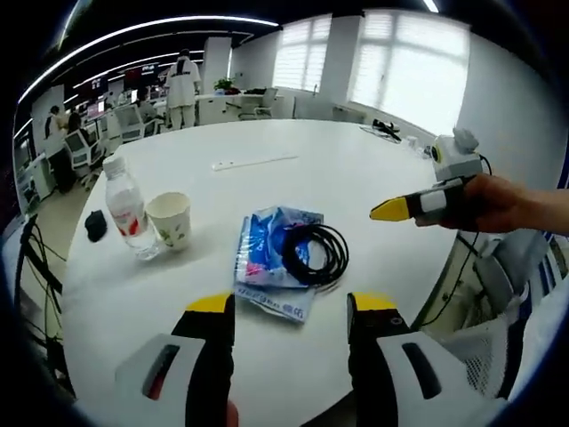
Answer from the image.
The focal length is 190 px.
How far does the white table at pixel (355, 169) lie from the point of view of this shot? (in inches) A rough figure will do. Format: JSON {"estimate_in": 25}
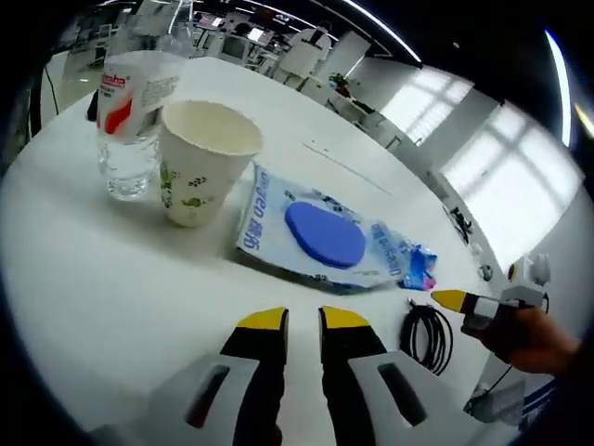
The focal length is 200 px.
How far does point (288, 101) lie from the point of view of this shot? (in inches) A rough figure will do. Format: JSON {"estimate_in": 22}
